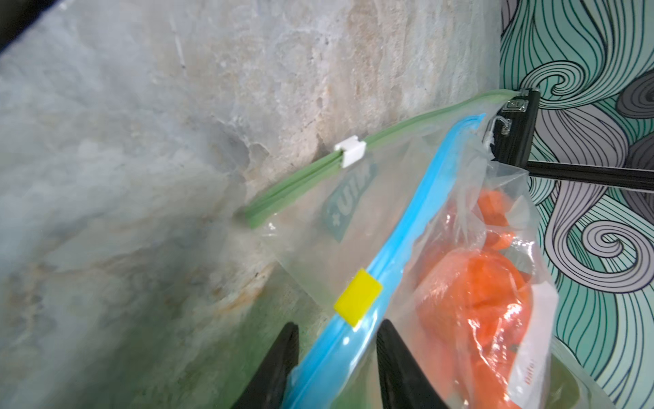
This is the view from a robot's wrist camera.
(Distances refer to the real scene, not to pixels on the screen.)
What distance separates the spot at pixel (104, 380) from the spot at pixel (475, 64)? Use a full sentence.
The segment joining the spot at pixel (104, 380) and the spot at pixel (475, 64) has a length of 43.3 centimetres.
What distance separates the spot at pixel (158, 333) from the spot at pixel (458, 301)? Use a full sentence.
The segment joining the spot at pixel (158, 333) and the spot at pixel (458, 301) has a length of 16.5 centimetres.
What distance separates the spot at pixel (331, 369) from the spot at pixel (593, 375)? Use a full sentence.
The segment joining the spot at pixel (331, 369) and the spot at pixel (593, 375) has a length of 72.2 centimetres.
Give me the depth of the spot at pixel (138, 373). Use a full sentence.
From where the picture was taken, the spot at pixel (138, 373) is about 8.8 centimetres away.
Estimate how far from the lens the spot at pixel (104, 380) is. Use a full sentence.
The distance between the lens and the spot at pixel (104, 380) is 8.0 centimetres.
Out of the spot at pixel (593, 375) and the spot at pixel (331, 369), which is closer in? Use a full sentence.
The nearer to the camera, of the spot at pixel (593, 375) and the spot at pixel (331, 369), is the spot at pixel (331, 369).
